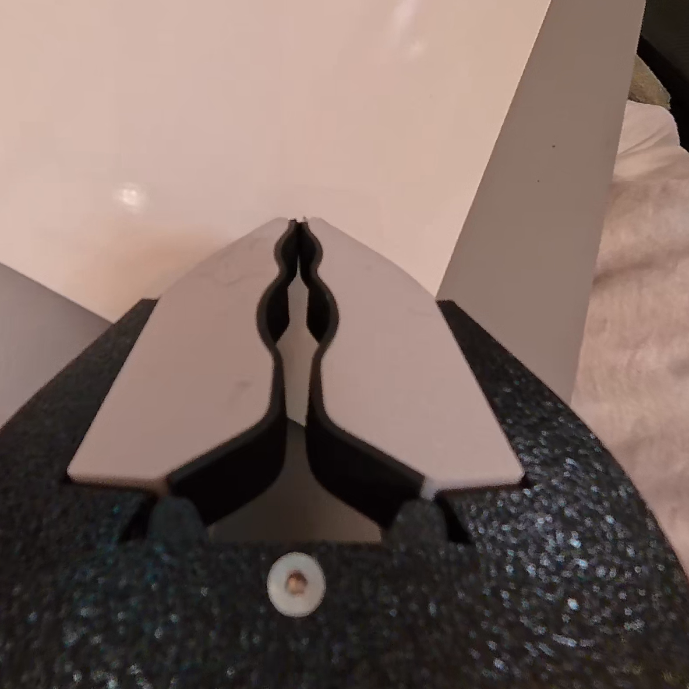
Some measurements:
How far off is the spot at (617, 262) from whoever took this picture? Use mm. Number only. 269
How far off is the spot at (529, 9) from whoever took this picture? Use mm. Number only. 204
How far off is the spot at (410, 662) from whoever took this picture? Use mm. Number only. 51
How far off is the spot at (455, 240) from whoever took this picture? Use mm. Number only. 182
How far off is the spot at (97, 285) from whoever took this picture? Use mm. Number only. 114
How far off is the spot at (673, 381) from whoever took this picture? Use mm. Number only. 249
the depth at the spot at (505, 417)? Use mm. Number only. 77
